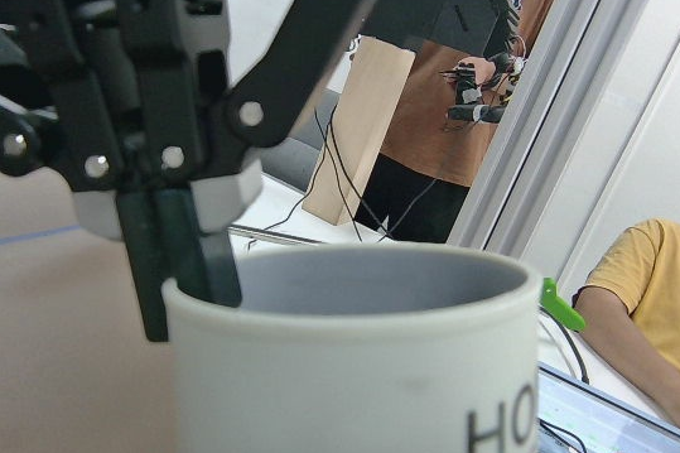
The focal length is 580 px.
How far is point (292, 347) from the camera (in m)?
0.10
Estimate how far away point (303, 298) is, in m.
0.17
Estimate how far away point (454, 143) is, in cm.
154.0
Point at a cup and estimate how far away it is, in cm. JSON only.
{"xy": [370, 365], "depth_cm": 9.1}
